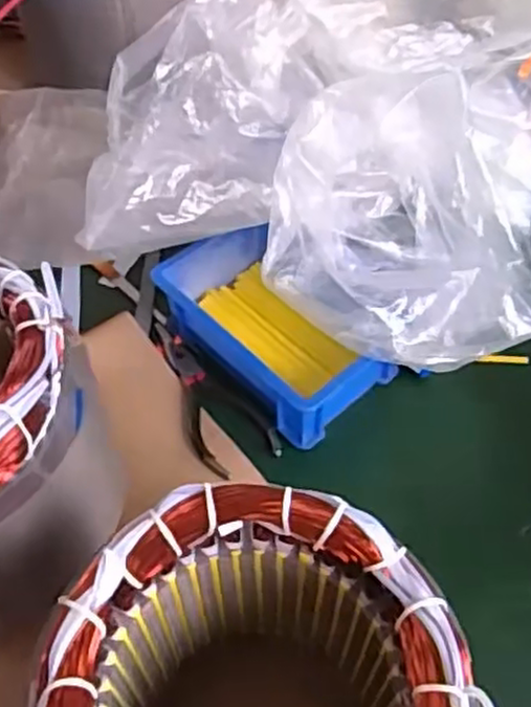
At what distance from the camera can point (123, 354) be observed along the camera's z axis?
503 mm

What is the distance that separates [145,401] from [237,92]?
0.635 feet

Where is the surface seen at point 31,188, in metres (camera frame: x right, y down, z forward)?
(-0.161, -0.114, 0.533)

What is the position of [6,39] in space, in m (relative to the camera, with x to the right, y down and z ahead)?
(-0.251, -0.304, 0.752)

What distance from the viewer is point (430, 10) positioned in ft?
1.727

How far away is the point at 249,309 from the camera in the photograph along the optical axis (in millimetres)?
531

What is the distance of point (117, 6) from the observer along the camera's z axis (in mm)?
591

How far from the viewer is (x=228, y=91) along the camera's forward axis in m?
0.449

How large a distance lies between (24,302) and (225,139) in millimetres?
184

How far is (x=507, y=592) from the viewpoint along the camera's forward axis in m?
0.430

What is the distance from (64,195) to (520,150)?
341 mm

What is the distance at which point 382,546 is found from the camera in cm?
26.9

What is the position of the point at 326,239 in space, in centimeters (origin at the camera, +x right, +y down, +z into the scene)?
(3.8, -7.0, 47.7)

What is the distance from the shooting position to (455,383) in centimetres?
51.0

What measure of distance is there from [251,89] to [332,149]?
0.077m

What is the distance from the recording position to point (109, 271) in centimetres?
57.0

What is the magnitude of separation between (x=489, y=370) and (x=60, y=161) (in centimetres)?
34.0

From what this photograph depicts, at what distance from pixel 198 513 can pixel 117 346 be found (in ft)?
0.815
